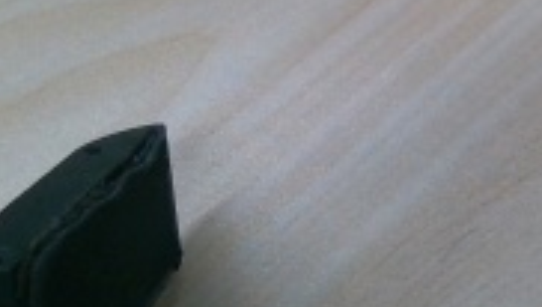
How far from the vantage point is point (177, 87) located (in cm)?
12.1

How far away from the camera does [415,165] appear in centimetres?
10.7

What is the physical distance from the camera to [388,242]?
10.2cm

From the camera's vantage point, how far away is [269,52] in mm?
121

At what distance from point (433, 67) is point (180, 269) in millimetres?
56

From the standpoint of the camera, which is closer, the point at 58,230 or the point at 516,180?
the point at 58,230

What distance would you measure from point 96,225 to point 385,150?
5.3cm

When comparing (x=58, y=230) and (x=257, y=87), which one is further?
(x=257, y=87)

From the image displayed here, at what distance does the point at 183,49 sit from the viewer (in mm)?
125

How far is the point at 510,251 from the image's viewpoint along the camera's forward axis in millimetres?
98

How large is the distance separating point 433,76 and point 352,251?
35mm

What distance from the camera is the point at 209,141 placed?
11.6 cm

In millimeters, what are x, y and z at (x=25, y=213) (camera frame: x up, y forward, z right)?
(-6, 71, -24)

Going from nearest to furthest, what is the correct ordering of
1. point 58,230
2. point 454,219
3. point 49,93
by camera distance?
point 58,230 < point 454,219 < point 49,93

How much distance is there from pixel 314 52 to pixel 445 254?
0.146 ft

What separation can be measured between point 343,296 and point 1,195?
2.36 inches

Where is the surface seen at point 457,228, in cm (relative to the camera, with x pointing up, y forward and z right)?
(-1.2, 10.1, 3.0)

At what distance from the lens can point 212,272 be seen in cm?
10.6

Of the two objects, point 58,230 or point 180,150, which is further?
point 180,150

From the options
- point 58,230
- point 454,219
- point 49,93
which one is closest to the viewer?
point 58,230

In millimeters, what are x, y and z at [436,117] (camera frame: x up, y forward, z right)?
(6, 110, 29)

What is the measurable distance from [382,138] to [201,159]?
0.102ft

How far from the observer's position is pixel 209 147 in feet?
0.38
